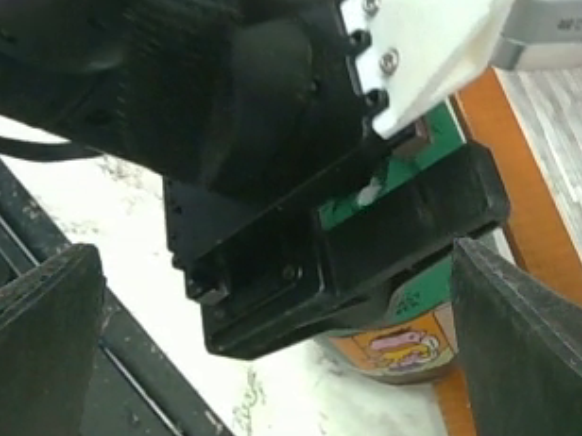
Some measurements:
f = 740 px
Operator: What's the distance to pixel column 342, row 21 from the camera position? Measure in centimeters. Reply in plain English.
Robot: The z-distance from the camera to pixel column 342, row 21 is 18.8 centimeters.
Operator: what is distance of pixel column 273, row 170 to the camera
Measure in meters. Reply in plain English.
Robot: From the lens, pixel column 273, row 170 is about 0.195 meters away.
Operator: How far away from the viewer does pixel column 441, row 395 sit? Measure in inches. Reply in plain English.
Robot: The estimated depth of pixel column 441, row 395 from the camera is 15.0 inches.
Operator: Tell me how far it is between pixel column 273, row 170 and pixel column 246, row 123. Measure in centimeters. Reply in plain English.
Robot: The distance of pixel column 273, row 170 from pixel column 246, row 123 is about 1.9 centimeters.
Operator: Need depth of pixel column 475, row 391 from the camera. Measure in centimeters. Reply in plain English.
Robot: Relative to the camera, pixel column 475, row 391 sits at a depth of 12.9 centimeters.
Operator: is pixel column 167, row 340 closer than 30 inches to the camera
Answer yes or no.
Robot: yes
